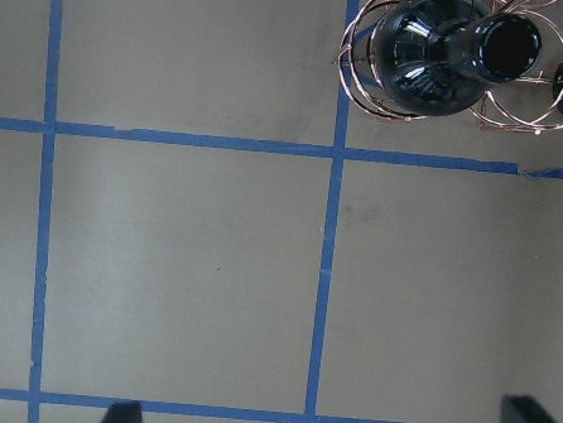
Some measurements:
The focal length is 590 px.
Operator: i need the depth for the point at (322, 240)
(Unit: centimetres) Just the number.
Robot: 50.7
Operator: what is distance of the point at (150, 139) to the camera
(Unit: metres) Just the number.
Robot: 0.492
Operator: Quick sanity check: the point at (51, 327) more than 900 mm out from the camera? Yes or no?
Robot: No
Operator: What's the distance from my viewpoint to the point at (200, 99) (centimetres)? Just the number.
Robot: 48.8
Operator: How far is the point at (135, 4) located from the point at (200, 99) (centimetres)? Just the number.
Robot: 9.2
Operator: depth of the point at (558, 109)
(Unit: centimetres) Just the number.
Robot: 48.4
